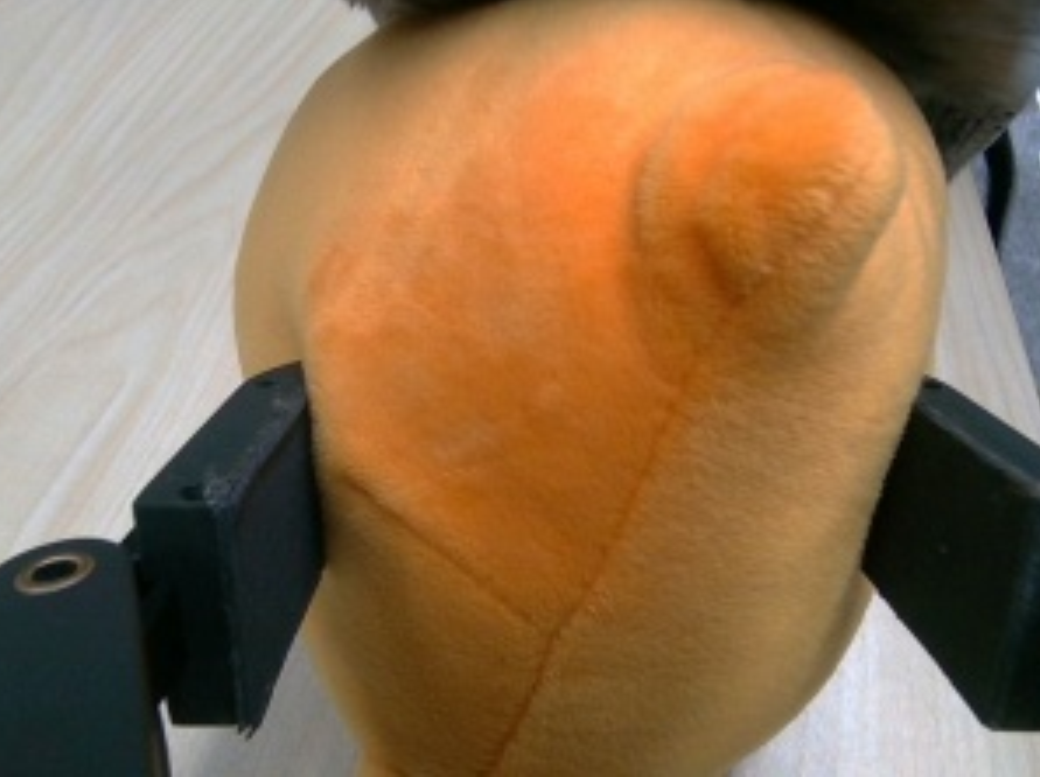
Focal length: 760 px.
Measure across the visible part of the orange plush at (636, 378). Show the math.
Actual size ≈ 6.0 cm
Edges: (309, 378), (919, 378)
Size in pixels = 919 - 309 = 610 px
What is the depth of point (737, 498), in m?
0.068
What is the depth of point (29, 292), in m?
0.222
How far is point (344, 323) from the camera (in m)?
0.078
